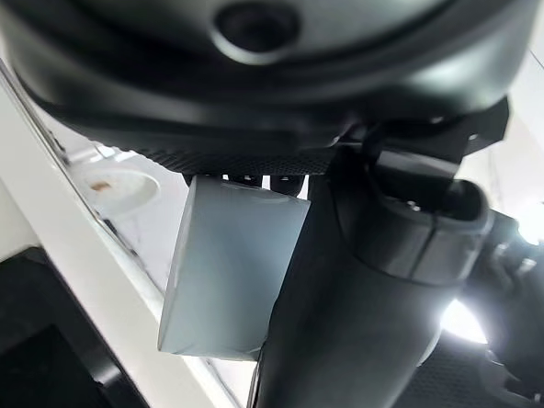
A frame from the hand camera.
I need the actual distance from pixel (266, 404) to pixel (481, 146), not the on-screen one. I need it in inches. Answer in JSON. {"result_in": 3.8}
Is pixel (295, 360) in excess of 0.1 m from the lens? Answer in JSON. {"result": false}
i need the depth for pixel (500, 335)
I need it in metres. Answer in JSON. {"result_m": 0.130}
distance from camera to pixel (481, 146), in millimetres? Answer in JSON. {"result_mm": 62}
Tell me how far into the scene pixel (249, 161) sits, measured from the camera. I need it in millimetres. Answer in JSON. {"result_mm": 91}
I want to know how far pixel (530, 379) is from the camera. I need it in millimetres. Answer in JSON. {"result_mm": 130}
